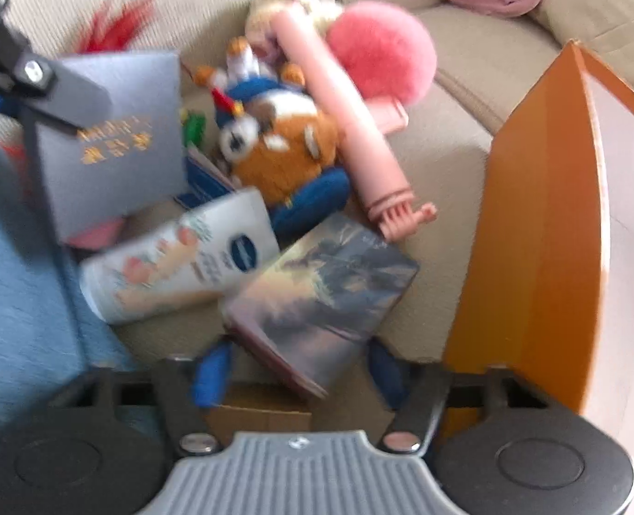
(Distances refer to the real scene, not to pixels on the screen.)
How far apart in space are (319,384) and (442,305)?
0.08m

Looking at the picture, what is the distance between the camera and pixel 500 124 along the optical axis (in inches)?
8.85

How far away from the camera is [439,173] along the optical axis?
0.640 ft

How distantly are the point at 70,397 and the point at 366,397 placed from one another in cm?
11.7

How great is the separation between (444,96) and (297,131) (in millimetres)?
152

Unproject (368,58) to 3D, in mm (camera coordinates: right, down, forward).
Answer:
(29, -112, 169)

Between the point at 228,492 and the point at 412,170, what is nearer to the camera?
the point at 228,492

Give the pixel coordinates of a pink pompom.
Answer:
(382, 51)

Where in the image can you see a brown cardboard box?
(260, 404)

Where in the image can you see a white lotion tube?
(181, 259)

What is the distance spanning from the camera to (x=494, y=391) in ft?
0.24

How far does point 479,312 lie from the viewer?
0.14 m

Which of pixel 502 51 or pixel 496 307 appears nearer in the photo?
pixel 496 307

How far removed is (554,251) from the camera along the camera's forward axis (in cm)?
9.9

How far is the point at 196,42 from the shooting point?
0.22 m

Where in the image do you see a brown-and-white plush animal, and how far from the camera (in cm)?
(287,143), 14.5 cm

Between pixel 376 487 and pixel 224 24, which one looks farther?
pixel 224 24

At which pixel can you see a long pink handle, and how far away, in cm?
(349,132), 16.4 cm

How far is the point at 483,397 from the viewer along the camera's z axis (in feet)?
0.24

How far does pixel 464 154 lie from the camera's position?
205 mm

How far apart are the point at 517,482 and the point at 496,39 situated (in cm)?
41.6

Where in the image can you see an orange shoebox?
(542, 236)

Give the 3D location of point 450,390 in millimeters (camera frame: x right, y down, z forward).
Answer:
(35, 34, 81)
